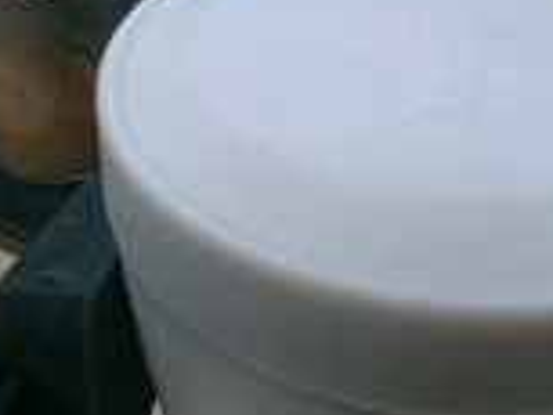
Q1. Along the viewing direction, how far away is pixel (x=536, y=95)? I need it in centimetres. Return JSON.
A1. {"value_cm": 6.7}

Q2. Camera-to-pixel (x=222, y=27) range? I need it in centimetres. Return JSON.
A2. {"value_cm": 7.5}

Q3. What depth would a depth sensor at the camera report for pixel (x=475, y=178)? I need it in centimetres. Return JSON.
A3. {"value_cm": 6.0}

